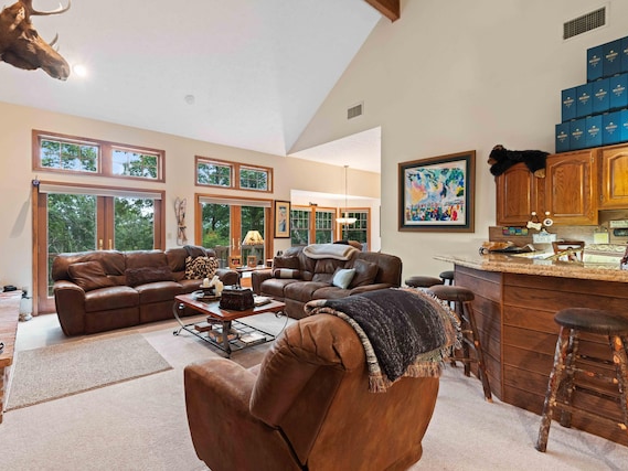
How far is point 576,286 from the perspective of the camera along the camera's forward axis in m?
2.21

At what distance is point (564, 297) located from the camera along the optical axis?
7.41ft

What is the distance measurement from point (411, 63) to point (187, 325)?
4958mm

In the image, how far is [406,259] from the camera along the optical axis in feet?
17.2

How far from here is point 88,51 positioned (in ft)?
13.6

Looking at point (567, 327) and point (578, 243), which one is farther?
point (578, 243)

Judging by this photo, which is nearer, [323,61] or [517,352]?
[517,352]

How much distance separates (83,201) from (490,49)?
6.32 metres

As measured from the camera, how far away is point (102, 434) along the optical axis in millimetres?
2022

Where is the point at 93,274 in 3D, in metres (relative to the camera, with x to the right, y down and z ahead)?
(-3.05, 0.53, 4.38)

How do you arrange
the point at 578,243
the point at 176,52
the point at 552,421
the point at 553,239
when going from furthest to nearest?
the point at 176,52 > the point at 553,239 > the point at 578,243 > the point at 552,421

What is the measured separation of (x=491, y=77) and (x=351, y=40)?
243 cm

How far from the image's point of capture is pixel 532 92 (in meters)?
3.91

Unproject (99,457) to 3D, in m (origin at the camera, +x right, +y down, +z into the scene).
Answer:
(-1.22, 1.26, 1.81)

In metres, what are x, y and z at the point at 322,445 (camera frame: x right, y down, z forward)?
(0.03, 0.74, 1.17)

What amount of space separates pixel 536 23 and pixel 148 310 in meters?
5.91

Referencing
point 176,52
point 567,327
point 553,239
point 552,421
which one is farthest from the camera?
point 176,52

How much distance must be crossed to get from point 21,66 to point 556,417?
14.3ft

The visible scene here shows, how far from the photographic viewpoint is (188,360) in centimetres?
319

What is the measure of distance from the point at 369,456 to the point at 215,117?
19.1 feet

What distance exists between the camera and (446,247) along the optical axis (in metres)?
4.73

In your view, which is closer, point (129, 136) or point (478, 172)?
point (478, 172)

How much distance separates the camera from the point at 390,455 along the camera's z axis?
157 centimetres
